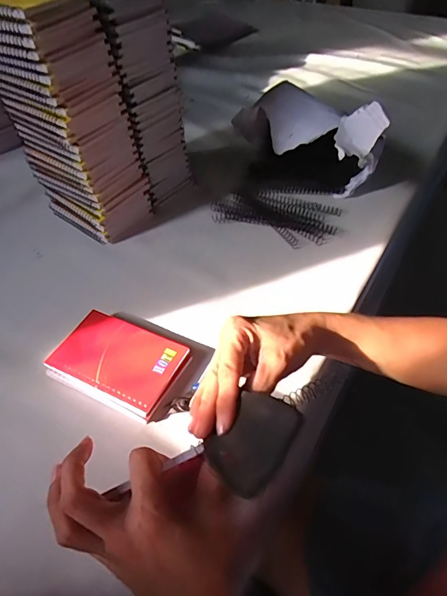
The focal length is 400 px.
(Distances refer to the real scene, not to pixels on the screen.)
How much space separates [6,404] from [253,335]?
28.4cm

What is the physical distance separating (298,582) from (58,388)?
33.9cm

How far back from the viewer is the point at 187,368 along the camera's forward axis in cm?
42.9

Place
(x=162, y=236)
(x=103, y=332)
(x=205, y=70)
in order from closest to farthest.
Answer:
(x=103, y=332), (x=162, y=236), (x=205, y=70)

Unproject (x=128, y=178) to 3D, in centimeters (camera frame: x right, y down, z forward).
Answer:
(-12.9, -16.6, 55.5)

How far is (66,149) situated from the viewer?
483 mm

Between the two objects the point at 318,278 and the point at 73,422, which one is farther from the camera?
the point at 318,278

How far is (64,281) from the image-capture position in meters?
0.54

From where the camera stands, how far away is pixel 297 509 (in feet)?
1.55

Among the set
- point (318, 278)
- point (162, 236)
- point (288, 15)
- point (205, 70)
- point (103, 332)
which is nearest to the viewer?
point (103, 332)

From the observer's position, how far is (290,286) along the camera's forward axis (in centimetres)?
50.4

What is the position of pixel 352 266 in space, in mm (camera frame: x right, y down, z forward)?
(172, -42, 522)

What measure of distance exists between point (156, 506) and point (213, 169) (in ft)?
1.77

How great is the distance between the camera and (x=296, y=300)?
1.635 feet

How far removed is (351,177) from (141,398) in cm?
45.0

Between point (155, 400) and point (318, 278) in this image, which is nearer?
point (155, 400)

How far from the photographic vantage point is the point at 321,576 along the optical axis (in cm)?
44.6

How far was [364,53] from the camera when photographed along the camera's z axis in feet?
3.14

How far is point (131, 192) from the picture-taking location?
0.57 m

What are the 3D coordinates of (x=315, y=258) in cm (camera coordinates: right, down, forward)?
(12.6, -5.5, 53.4)

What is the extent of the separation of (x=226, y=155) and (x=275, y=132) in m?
0.11

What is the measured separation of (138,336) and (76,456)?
0.568ft
